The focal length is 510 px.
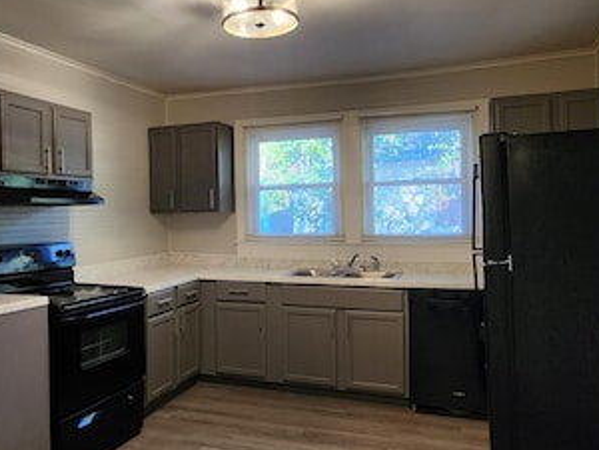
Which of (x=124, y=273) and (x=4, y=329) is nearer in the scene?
(x=4, y=329)

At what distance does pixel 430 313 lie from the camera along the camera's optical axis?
3.59 meters

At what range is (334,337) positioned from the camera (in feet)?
12.6

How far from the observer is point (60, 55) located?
349cm

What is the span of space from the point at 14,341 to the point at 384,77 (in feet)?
11.0

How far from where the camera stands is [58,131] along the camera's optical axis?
3123 millimetres

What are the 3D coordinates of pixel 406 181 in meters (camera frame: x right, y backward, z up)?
(0.88, -4.30, 0.37)

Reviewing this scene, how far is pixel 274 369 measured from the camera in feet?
13.0

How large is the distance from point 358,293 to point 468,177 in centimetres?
133

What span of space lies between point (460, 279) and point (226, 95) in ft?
8.54

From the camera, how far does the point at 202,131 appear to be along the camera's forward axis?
4449 mm

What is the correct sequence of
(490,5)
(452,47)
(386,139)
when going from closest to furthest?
(490,5) < (452,47) < (386,139)

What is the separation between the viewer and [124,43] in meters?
3.27

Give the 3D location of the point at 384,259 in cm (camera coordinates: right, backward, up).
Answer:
(70, -432, -29)

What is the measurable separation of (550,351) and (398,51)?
2427 millimetres

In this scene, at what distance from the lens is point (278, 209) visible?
4.66m

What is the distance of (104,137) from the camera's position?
13.1 ft

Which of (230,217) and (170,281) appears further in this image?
(230,217)

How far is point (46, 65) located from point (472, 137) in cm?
323

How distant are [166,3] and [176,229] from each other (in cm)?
256

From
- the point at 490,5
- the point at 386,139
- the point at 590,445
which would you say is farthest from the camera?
the point at 386,139

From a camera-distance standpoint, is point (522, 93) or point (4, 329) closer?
point (4, 329)

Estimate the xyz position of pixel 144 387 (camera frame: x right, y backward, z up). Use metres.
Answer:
(-1.04, -3.32, -1.07)
